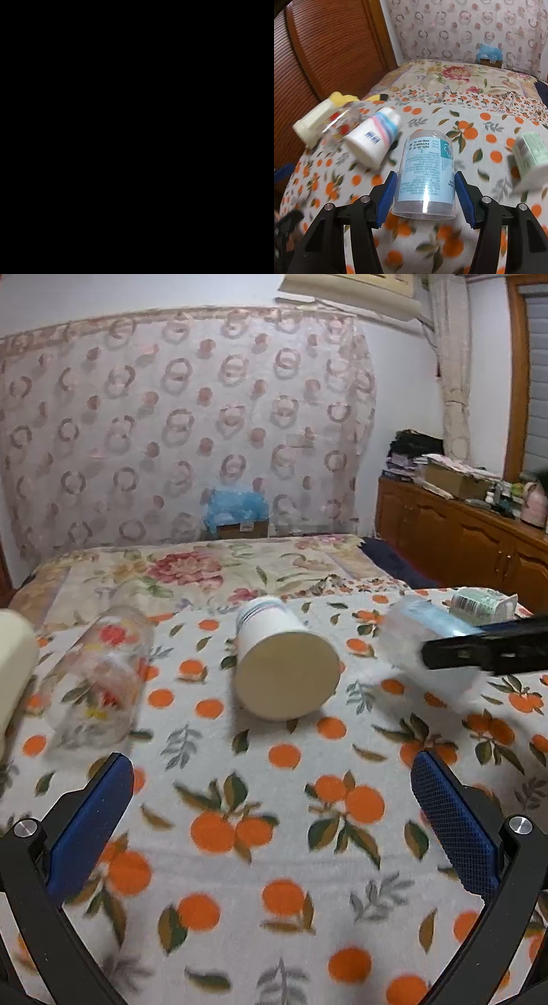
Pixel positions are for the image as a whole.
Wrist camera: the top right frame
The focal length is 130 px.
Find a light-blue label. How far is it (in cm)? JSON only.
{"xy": [426, 168], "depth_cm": 10.1}
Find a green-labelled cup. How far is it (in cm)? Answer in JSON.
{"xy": [534, 156], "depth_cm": 10.8}
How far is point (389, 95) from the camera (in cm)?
78.5
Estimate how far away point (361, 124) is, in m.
0.17
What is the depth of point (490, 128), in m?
0.20
